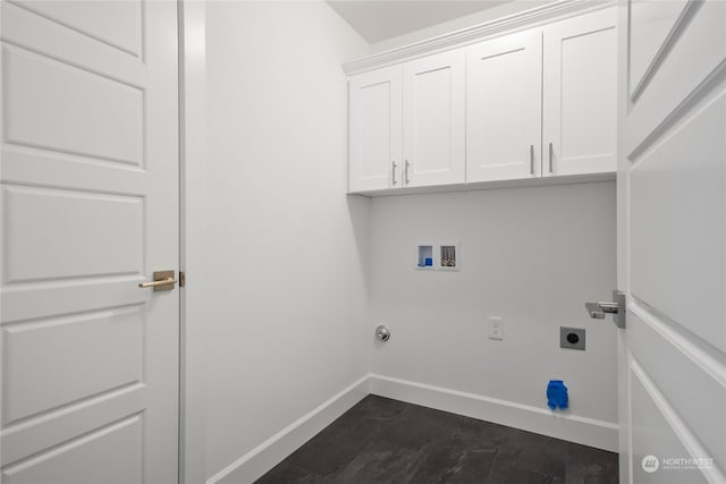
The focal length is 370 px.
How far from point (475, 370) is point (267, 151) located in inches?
68.7

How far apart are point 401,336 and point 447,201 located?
0.95 metres

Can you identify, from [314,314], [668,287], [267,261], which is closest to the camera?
[668,287]

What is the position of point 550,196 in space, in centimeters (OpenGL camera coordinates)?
(105, 25, -204)

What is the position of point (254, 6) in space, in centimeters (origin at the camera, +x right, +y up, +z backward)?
(-49, 106, -165)

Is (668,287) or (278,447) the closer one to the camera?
(668,287)

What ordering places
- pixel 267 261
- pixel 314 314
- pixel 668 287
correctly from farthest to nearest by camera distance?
pixel 314 314, pixel 267 261, pixel 668 287

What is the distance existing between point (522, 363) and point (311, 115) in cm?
185

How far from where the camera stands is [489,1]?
2166 mm

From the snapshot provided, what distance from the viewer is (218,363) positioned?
4.89 feet

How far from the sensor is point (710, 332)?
0.42 meters

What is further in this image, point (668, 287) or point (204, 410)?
point (204, 410)

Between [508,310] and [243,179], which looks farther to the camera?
[508,310]

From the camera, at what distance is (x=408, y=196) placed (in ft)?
8.02

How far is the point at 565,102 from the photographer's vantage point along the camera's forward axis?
5.69ft

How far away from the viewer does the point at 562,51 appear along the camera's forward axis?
1735 millimetres

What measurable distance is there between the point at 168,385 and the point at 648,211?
1.48 meters

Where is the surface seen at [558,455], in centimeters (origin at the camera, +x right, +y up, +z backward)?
(98, -106, -182)

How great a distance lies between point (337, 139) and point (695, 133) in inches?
76.8

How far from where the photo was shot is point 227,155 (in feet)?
5.01

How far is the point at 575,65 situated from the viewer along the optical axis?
67.2 inches

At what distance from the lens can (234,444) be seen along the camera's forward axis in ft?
5.14

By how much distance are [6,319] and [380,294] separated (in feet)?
6.33
